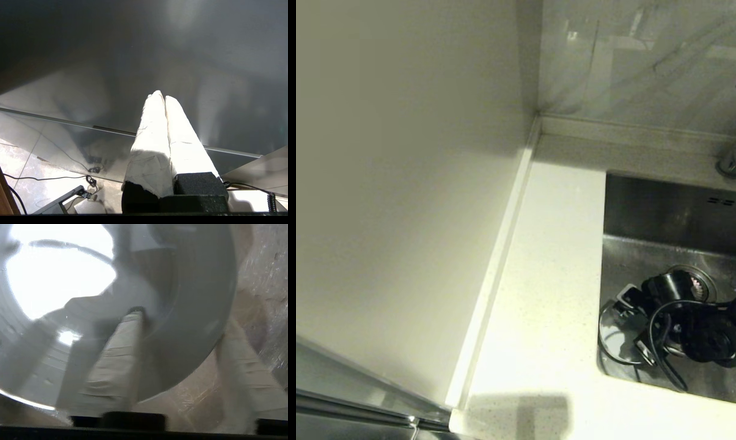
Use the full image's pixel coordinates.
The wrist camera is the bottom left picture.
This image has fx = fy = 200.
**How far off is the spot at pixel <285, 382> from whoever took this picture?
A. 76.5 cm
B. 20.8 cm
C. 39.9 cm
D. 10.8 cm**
B. 20.8 cm

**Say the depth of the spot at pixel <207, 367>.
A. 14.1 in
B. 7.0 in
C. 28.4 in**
B. 7.0 in

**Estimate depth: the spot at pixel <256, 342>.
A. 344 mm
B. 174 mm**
B. 174 mm

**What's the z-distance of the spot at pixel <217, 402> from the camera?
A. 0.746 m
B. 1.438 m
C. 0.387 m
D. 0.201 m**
D. 0.201 m

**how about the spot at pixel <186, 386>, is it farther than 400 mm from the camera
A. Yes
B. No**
B. No

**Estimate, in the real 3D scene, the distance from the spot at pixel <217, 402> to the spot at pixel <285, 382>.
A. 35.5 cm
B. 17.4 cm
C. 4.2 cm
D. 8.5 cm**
D. 8.5 cm

